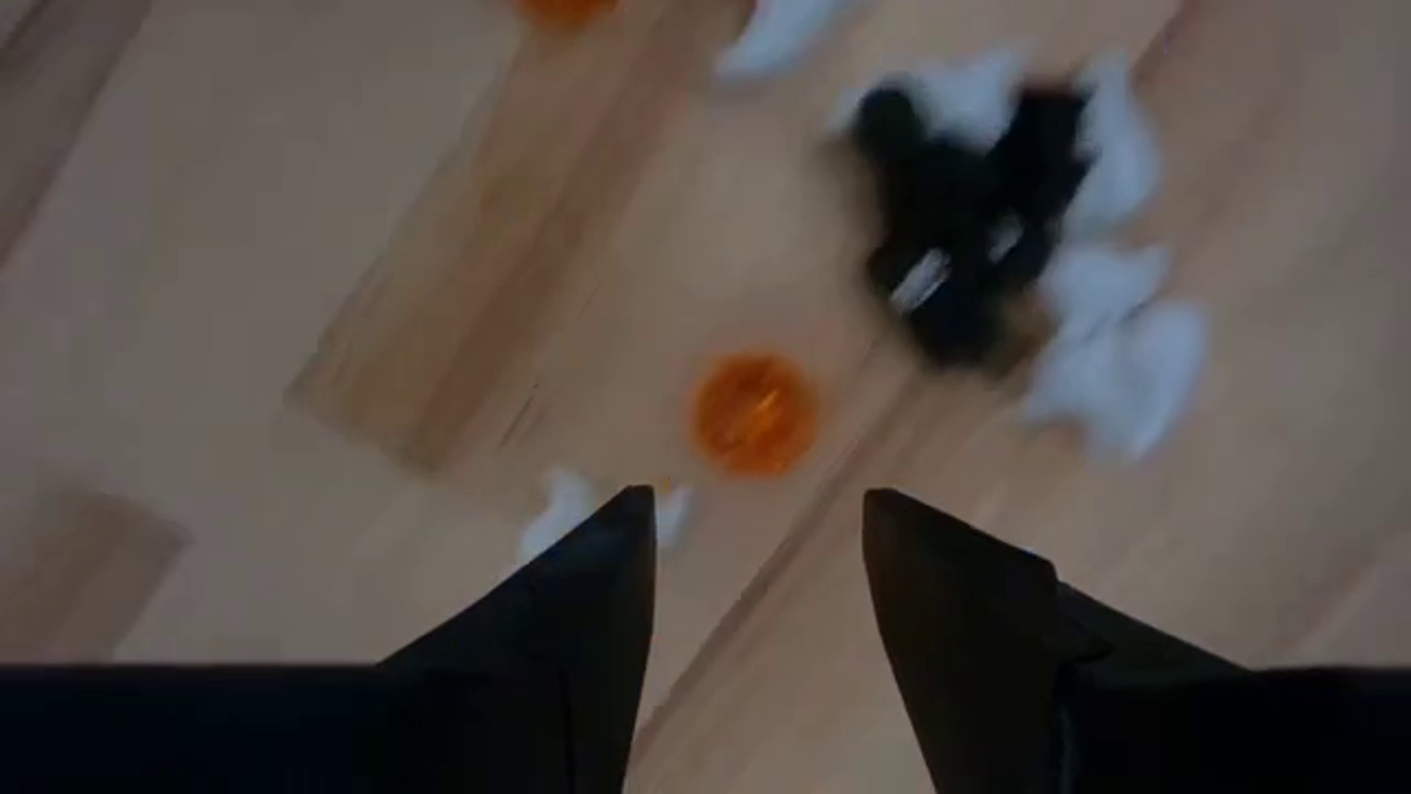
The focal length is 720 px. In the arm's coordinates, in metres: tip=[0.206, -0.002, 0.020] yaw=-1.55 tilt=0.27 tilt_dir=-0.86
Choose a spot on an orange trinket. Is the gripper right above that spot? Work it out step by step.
Orange trinket: at (752, 413)
Going straight down, the gripper lands at: (732, 475)
Offset right in the image ≈ 0.003 m
Offset up in the image ≈ 0.012 m
Image right, in the arm's axes = (cos(yaw), sin(yaw)) = (cos(-1.55), sin(-1.55)) = (0.021, -1.000)
Image up, in the arm's axes = (-sin(yaw), cos(yaw)) = (1.000, 0.021)
Move = offset right × image right + offset up × image up = 0.003 × (0.021, -1.000) + 0.012 × (1.000, 0.021) = (0.012, -0.003) m
New position = tip + move = (0.206, -0.002) + (0.012, -0.003) = (0.218, -0.005) m
Length of the move = √(0.012² + (-0.003)²) = 0.012 m
Lined up (within 0.02 m)? 0.012 < 0.02, so yes
